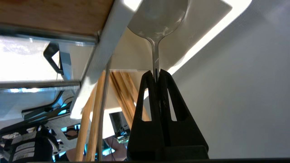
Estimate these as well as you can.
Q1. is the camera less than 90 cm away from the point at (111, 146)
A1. no

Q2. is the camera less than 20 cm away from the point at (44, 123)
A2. no

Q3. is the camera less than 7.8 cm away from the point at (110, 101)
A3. no

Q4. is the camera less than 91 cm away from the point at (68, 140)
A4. yes

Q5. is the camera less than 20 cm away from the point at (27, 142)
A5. no

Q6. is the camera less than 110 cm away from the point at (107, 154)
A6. no

